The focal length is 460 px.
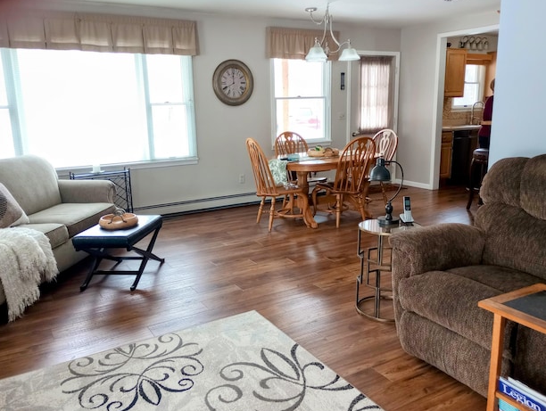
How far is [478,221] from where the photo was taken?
8.62 feet

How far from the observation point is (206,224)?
5257mm

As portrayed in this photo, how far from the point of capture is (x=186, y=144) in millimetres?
5749

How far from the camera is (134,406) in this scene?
2.01m

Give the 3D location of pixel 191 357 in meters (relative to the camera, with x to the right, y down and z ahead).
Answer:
(-0.42, 0.79, 2.40)

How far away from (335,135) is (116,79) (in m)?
3.16

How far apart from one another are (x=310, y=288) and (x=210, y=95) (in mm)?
3257

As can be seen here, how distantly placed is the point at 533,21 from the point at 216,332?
2.54 metres

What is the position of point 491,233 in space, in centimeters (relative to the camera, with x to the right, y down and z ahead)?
(119, 15, 253)

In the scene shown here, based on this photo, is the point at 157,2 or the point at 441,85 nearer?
the point at 157,2

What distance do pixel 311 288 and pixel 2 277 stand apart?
6.56ft

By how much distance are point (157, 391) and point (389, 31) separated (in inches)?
254

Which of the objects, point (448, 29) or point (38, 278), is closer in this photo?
point (38, 278)

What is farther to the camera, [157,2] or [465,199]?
[465,199]

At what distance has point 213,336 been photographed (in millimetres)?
2619

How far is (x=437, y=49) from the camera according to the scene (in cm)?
659

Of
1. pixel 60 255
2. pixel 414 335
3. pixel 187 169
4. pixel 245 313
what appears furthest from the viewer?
pixel 187 169

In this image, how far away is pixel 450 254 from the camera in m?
2.38

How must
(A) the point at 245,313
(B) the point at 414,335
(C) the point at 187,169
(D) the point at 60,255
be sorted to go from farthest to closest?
(C) the point at 187,169 > (D) the point at 60,255 > (A) the point at 245,313 > (B) the point at 414,335

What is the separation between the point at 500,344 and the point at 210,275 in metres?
2.33

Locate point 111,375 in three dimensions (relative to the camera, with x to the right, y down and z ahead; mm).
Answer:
(-791, 832, 2253)

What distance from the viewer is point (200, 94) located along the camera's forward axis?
565 cm

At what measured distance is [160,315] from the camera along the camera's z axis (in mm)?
2937
